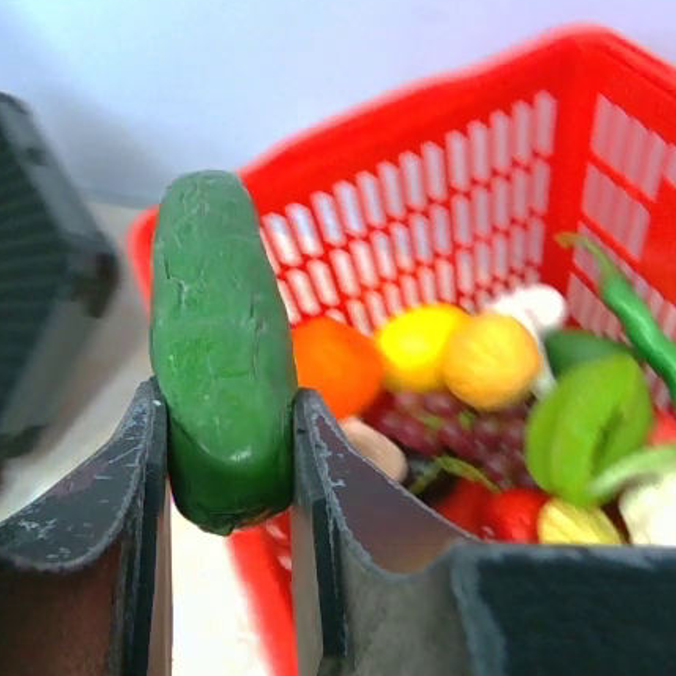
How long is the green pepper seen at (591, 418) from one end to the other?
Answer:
Around 96 mm.
